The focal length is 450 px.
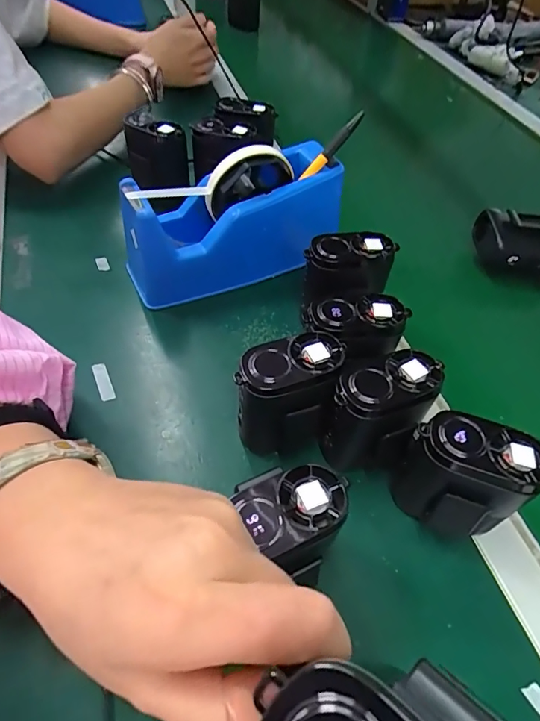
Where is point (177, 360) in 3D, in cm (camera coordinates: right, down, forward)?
(-7.7, 0.0, 38.0)

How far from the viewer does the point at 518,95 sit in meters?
0.824

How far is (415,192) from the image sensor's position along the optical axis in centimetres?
152.3

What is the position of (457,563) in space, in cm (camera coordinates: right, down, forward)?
(12.2, 13.2, 29.4)

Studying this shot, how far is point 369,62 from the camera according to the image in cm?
123.3

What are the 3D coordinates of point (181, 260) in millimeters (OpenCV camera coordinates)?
(-76, -86, 390)

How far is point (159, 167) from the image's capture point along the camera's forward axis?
19.99 inches

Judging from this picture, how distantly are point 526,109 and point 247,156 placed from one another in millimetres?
708

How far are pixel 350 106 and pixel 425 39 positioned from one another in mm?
326

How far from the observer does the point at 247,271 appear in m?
0.429

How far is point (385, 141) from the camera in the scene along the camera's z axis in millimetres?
1412

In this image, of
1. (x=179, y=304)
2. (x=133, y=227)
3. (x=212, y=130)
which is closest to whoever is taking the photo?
(x=133, y=227)

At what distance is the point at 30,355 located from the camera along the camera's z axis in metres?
0.261

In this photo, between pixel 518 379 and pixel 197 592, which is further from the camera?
pixel 518 379

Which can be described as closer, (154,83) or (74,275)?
(74,275)

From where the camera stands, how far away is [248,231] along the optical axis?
1.313 feet

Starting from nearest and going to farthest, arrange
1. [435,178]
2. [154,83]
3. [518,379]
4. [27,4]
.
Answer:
1. [154,83]
2. [27,4]
3. [518,379]
4. [435,178]

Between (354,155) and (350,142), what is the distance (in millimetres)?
67

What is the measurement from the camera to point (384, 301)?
31.8 centimetres

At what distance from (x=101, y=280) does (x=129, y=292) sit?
3.6cm

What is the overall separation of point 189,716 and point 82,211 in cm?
51.0

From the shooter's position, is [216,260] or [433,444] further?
[216,260]

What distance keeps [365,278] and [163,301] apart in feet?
0.595
